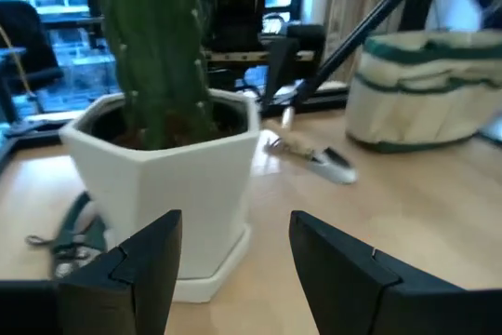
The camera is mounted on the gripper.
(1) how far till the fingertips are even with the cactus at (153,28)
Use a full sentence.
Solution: Measured along the approach axis, the fingertips are short of the cactus at (153,28) by 9.5cm.
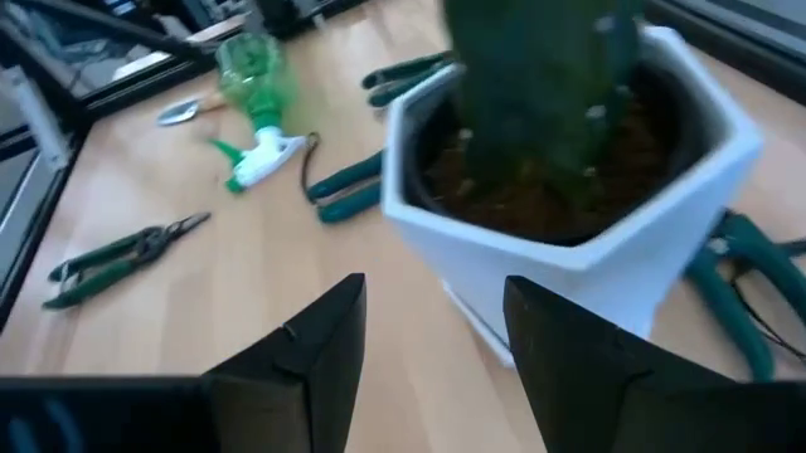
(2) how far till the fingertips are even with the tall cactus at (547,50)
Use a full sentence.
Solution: Measured along the approach axis, the fingertips are short of the tall cactus at (547,50) by 2.7cm.
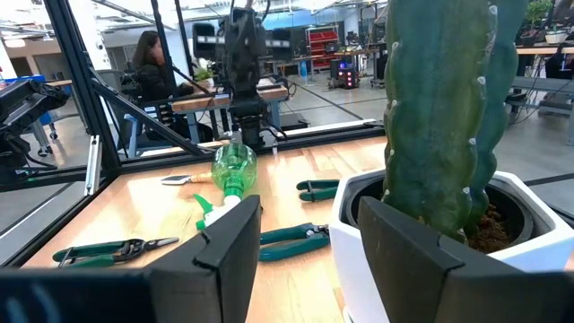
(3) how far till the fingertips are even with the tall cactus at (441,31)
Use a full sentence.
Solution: Measured along the approach axis, the fingertips are short of the tall cactus at (441,31) by 6.4cm.
